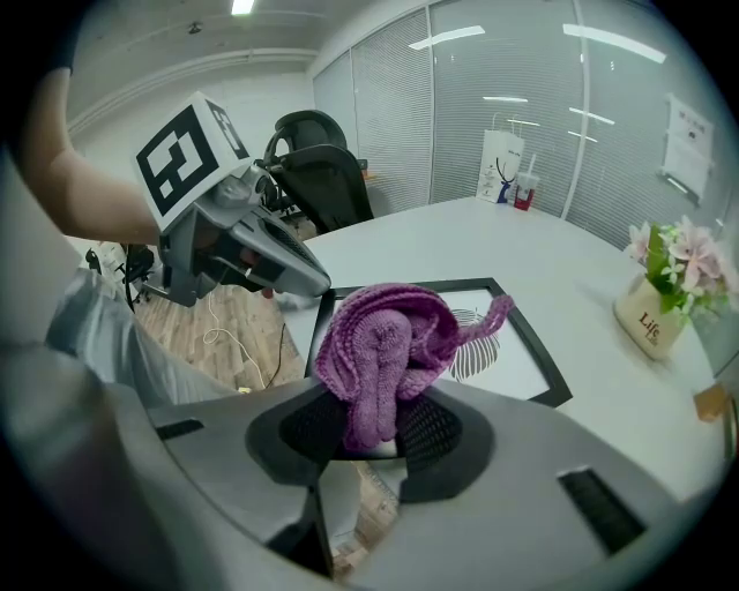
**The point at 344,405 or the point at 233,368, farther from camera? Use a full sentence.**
Of the point at 344,405 and the point at 233,368, the more distant from the viewpoint is the point at 233,368.

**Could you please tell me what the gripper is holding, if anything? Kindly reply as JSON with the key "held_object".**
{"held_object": "purple cloth"}

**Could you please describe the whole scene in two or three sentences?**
A gripper holds a bunched purple cloth above a black-framed picture on a white table in an office-like room. Also on the table are a flower pot with pink and white flowers, a white paper bag and a cup with a red lower part. On the left, a person's arm is next to a second gripper device topped with a black-and-white marker cube, and a black office chair stands behind the table.

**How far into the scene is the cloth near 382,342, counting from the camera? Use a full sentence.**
From the viewpoint of this photo, the cloth near 382,342 is 76 mm away.

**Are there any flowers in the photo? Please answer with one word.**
Yes

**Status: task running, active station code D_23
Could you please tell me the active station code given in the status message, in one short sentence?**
The active station code is D_23.

